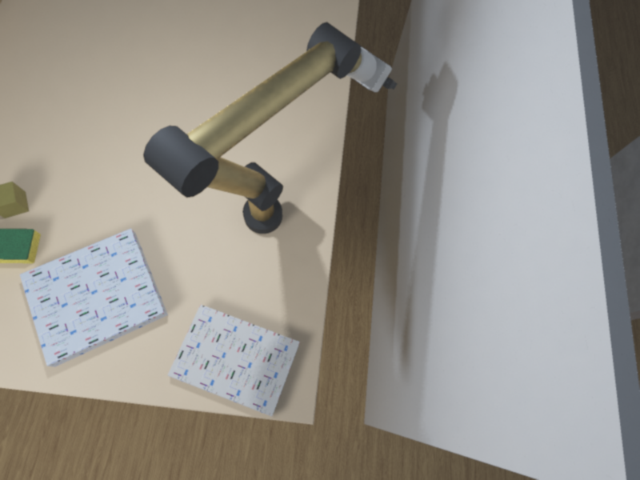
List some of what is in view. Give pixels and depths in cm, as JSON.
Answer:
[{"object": "cube", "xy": [12, 200], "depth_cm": 92.3}, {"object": "book", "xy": [234, 360], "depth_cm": 86.8}, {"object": "box", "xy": [92, 297], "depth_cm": 88.3}]

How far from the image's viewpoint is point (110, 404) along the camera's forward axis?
1.586m

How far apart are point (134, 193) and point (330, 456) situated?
3.716 feet

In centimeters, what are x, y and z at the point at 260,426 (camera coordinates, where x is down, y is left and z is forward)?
(66.4, 21.3, 158.9)

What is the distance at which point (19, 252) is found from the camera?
2.973 ft

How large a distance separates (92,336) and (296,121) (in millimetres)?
650

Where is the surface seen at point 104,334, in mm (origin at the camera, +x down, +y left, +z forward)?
(182, 417, 861)

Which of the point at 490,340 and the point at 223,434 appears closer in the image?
the point at 490,340

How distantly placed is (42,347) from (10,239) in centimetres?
24.2

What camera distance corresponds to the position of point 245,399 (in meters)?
0.844

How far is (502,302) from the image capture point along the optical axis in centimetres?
59.6

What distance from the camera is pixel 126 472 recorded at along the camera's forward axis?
151.6 centimetres

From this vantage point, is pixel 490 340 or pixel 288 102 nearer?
pixel 490 340

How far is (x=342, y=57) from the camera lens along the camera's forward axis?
74.3 cm

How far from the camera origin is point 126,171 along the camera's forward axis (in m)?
1.015

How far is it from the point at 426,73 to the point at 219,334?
0.929 metres

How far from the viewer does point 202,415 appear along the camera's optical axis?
5.217 feet

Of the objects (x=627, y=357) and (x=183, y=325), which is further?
(x=183, y=325)
